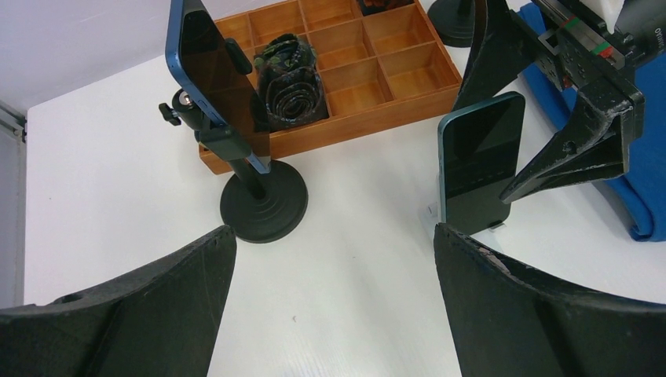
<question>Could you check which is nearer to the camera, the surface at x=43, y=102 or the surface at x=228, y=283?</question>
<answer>the surface at x=228, y=283</answer>
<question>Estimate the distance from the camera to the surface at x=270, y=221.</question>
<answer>40.6 cm</answer>
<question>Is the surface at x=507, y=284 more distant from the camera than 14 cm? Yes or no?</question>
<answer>no</answer>
